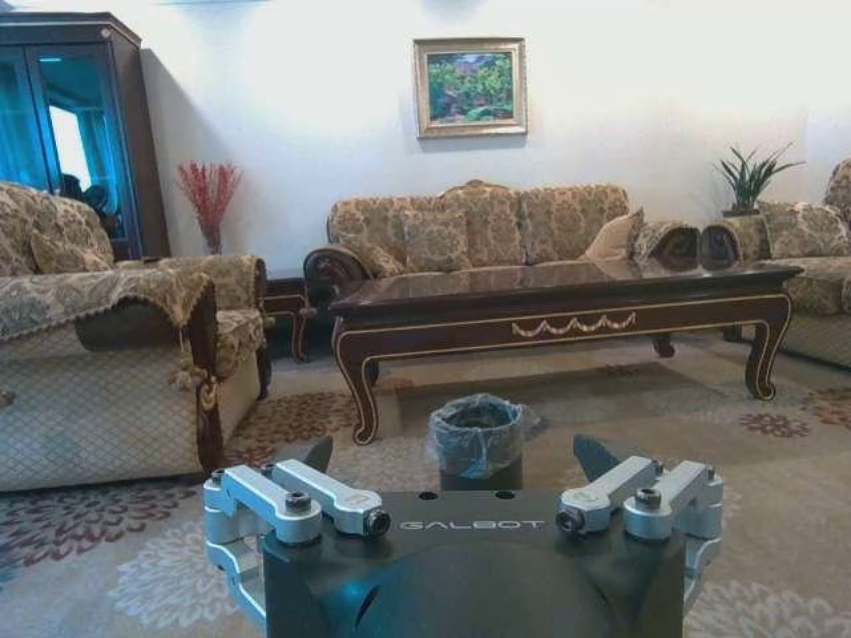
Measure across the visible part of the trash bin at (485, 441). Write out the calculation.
Physical span ≈ 23.2 cm
Opposite edges: (428, 441), (523, 441)
Span in pixels = 523 − 428 = 95 px
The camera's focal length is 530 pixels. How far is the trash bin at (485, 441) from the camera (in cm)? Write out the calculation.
Depth = focal length × physical span / span in pixels = 530 × 23.2 / 95 = 129.4 cm
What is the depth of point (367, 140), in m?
3.662
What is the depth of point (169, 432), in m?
1.552
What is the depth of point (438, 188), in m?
3.771
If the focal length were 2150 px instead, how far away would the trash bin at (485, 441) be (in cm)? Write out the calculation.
Depth = focal length × physical span / span in pixels = 2150 × 23.2 / 95 = 525.1 cm
